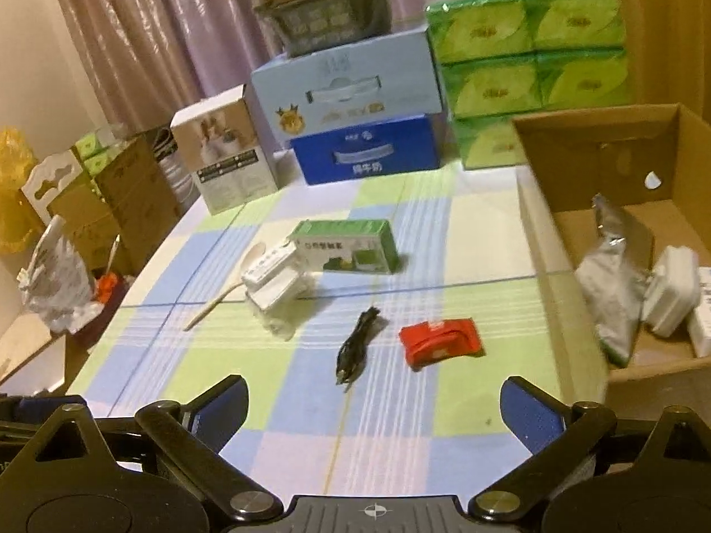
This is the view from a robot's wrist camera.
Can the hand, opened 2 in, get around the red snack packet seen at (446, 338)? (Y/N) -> Y
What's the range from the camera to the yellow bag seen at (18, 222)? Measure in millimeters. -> Roughly 1179 mm
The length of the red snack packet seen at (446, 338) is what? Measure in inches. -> Roughly 2.6 in
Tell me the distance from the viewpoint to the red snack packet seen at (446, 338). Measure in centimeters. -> Roughly 35.9 cm
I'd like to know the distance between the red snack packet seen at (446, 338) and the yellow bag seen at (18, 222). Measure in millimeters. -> Roughly 1671 mm
